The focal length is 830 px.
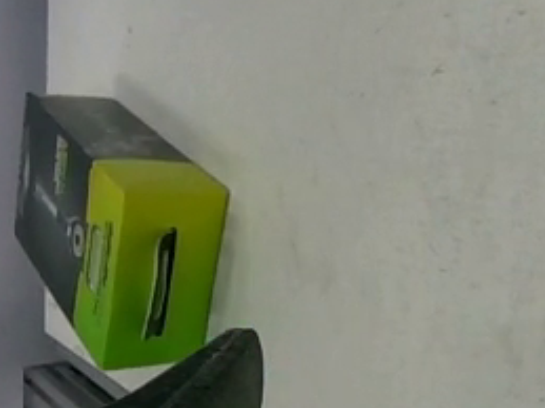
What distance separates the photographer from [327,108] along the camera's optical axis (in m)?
0.349

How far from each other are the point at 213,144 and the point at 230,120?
2.2cm

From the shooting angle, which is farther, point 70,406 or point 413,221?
point 70,406

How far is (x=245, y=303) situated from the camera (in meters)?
0.414

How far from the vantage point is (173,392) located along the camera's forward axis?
0.113m

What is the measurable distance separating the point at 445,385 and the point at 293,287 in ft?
0.351

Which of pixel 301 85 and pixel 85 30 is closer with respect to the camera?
pixel 301 85

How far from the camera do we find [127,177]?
0.418 m

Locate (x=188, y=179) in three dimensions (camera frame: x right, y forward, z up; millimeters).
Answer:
(-41, 432, 12)

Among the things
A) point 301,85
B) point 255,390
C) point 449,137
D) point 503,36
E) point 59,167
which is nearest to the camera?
point 255,390

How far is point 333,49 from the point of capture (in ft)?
1.131

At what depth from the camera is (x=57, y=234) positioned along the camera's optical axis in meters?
0.490

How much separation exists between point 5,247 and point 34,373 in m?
0.112

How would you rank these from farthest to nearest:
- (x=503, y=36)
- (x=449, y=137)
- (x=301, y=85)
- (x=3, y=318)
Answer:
(x=3, y=318) → (x=301, y=85) → (x=449, y=137) → (x=503, y=36)

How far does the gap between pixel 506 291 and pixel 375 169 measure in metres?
0.082

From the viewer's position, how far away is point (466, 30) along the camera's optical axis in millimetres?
273

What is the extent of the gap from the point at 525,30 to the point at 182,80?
0.263 meters

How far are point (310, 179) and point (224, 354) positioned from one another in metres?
0.232

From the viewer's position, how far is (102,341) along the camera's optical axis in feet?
1.403

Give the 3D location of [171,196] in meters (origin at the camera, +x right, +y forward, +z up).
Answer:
(-0.047, 0.413, 0.003)

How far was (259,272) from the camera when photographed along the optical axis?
40.1 cm

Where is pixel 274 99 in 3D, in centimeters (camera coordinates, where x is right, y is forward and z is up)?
(0.2, 38.8, 4.8)

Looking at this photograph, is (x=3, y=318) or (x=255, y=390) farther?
(x=3, y=318)
